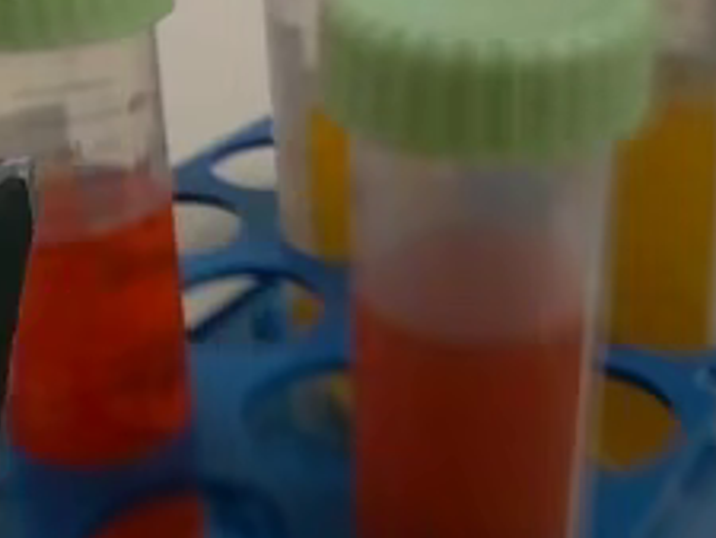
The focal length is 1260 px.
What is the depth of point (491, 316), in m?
0.14
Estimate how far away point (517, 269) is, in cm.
13.4
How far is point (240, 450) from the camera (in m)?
0.18
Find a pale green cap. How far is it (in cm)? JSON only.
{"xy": [485, 55], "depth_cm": 12.2}
